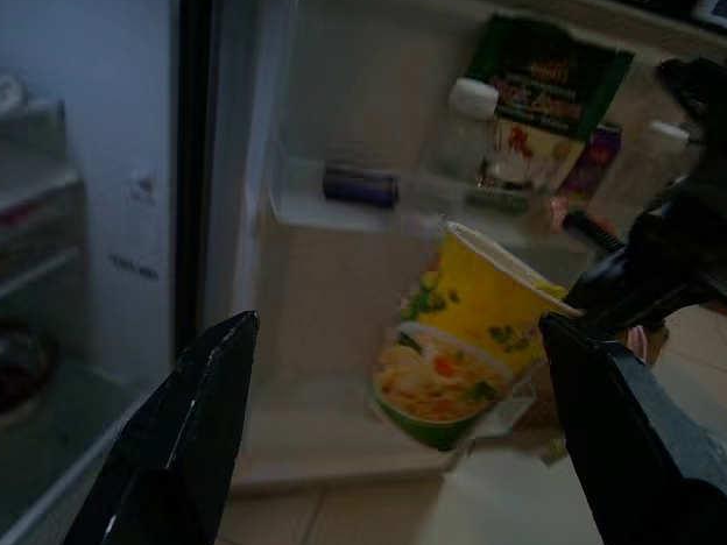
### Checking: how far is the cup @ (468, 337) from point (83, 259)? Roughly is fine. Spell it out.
Fifty-one centimetres.

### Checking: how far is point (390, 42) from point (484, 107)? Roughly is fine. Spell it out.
Ten centimetres.

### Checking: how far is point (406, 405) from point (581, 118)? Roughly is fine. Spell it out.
Thirty-six centimetres.

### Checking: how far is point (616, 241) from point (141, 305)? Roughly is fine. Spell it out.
Fifty-two centimetres.

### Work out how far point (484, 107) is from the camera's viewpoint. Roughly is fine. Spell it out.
Thirty-eight centimetres.

